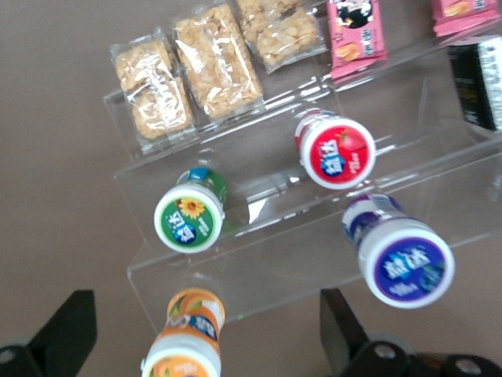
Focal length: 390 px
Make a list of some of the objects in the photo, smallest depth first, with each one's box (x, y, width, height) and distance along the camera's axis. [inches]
1. red and white bottle: [295, 109, 81, 80]; 11.4 in
2. wrapped beige snack bar: [175, 1, 87, 119]; 15.9 in
3. wrapped beige snack bar: [112, 33, 81, 111]; 16.0 in

